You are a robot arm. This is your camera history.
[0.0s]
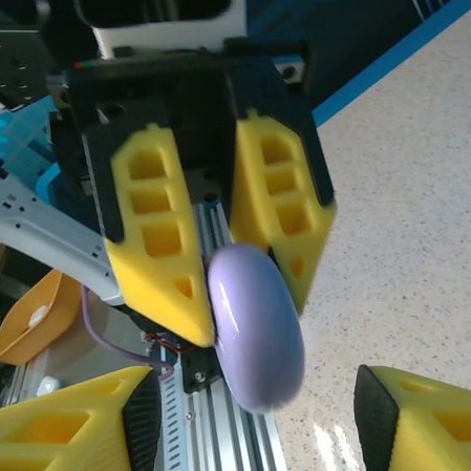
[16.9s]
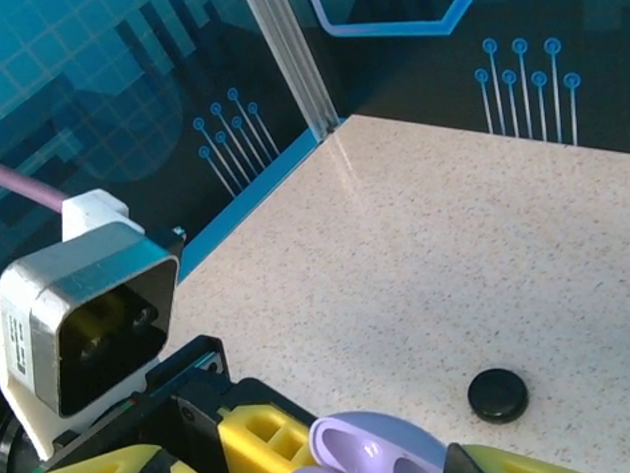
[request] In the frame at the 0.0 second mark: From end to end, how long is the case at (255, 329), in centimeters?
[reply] Based on the photo, the length of the case at (255, 329) is estimated at 4.4 cm.
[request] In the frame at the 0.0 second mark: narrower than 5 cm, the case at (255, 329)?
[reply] yes
